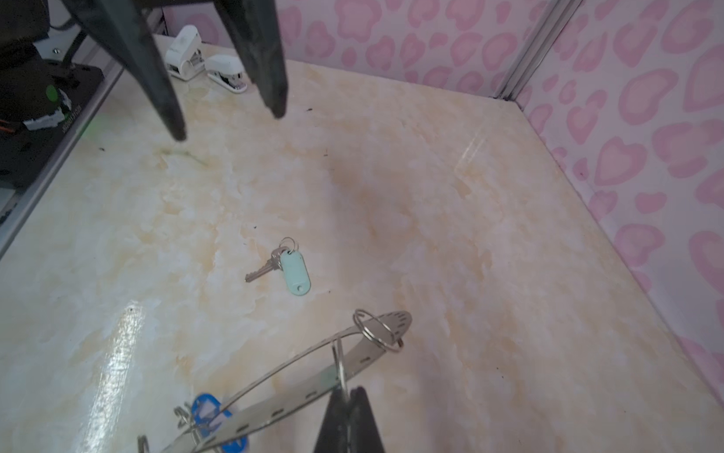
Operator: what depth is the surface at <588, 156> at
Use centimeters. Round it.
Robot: 54 cm.
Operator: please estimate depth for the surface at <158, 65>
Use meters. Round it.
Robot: 0.07 m.
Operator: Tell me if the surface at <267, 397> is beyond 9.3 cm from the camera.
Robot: Yes.
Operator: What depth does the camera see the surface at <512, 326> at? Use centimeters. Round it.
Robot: 33 cm.
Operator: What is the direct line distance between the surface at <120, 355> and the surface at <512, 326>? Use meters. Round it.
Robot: 0.37 m.
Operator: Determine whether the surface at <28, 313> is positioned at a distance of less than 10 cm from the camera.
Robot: No.
